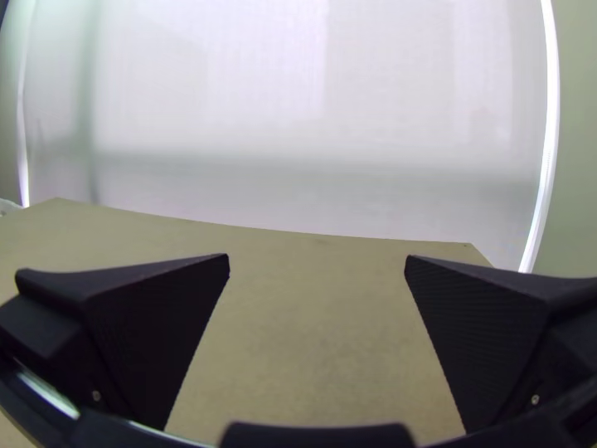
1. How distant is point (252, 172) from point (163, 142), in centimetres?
26.1 centimeters
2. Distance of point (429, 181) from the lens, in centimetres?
59.3 centimeters
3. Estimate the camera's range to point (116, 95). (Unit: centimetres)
63.9 centimeters
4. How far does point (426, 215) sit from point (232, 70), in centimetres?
56.7 centimeters
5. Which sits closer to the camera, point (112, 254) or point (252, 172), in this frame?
point (112, 254)
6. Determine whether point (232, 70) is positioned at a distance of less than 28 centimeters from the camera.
no
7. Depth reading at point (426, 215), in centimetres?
62.0 centimeters
